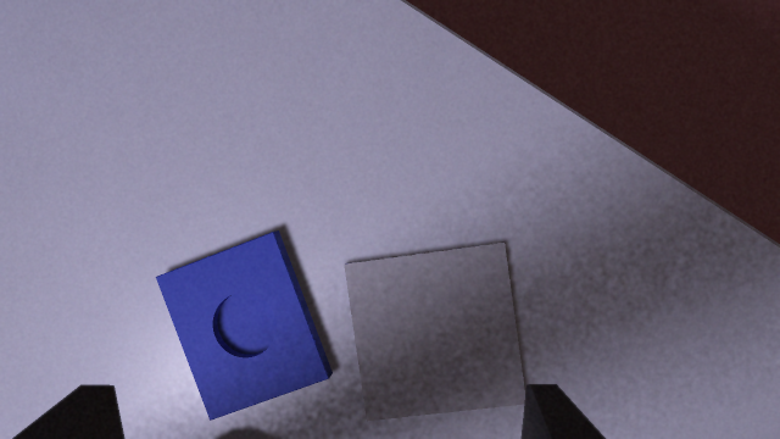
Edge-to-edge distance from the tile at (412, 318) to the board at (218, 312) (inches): 0.7
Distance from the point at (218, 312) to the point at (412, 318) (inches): 4.5
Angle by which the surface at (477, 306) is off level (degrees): 0
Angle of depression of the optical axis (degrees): 84
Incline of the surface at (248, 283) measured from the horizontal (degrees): 0
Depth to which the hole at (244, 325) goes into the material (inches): 0.3
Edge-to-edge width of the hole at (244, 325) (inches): 1.5
